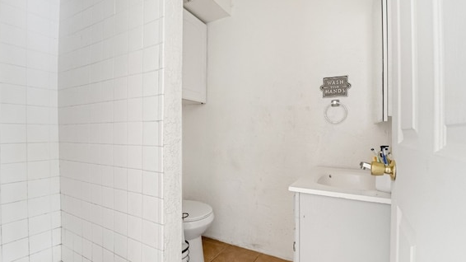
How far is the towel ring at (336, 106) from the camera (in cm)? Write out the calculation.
Edges: (335, 99), (335, 124)
Actual size ~ 20.1 cm
Size in pixels = 124 - 99 = 25 px
Focal length ~ 210 px
Distance from the camera = focal length * actual size / size in pixels = 210 * 20.1 / 25 = 168.8 cm
